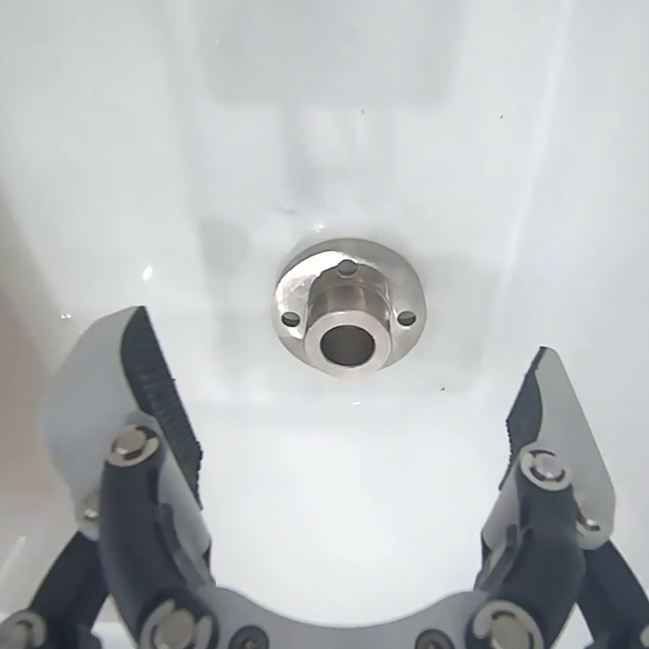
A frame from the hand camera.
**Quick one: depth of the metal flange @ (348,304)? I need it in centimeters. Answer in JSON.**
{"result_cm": 14.0}

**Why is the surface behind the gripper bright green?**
It isn't green; it's white.

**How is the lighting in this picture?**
The scene is brightly lit, with soft reflections on the white surface.

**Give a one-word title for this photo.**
Gripper

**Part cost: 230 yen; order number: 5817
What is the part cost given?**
230 yen

